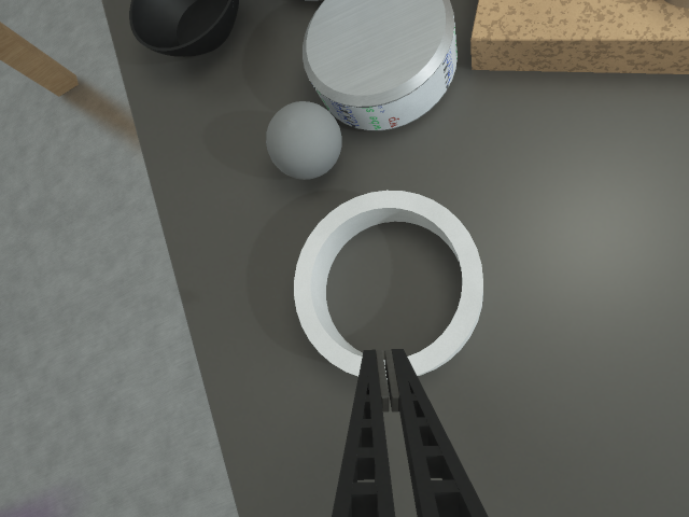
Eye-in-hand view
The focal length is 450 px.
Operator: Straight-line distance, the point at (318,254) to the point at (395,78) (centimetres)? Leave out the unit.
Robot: 9.9
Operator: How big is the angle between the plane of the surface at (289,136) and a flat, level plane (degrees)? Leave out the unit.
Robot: 20
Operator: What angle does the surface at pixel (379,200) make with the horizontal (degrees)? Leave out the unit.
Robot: 0
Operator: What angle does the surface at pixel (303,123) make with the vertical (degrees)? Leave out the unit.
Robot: 70
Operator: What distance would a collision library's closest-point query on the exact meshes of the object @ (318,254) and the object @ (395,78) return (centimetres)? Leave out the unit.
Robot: 4.5
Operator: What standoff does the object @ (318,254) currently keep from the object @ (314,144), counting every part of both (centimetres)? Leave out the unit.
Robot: 2.6
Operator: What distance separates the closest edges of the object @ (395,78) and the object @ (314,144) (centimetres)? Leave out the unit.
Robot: 0.4
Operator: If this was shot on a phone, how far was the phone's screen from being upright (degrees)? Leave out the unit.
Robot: 69
